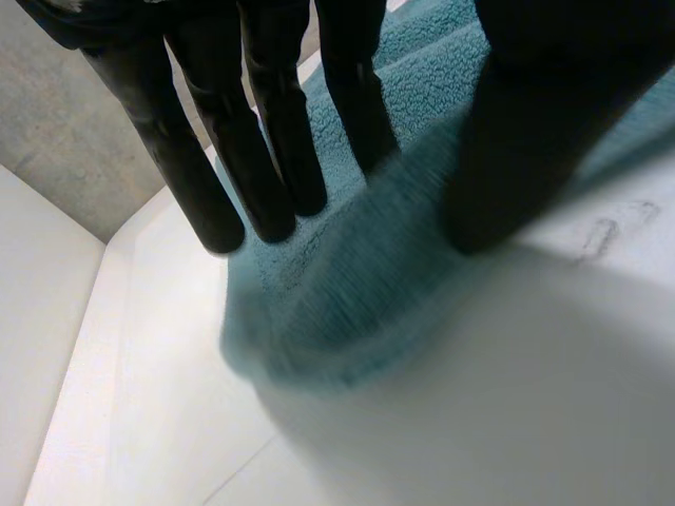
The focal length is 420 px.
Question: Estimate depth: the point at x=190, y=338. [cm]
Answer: 22.4 cm.

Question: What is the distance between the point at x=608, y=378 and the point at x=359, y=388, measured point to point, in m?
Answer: 0.067 m.

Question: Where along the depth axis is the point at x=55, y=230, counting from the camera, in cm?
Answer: 48.9 cm.

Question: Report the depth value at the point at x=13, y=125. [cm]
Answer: 51.1 cm.

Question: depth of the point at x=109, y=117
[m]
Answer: 0.545 m.

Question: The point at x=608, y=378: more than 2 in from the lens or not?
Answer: Yep.

